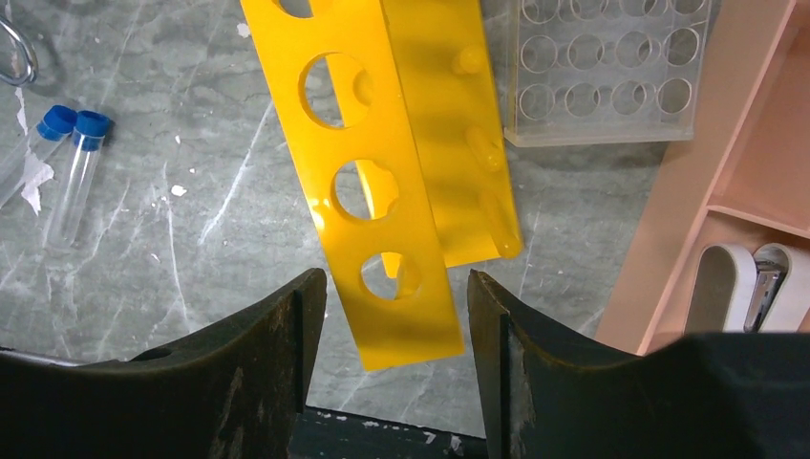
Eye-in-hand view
jaw tips to the yellow test-tube rack at column 349, row 142 forward along the approach axis ... 0.019 m.
the yellow test-tube rack at column 349, row 142 sideways distance from gripper ... Left: 0.014 m.
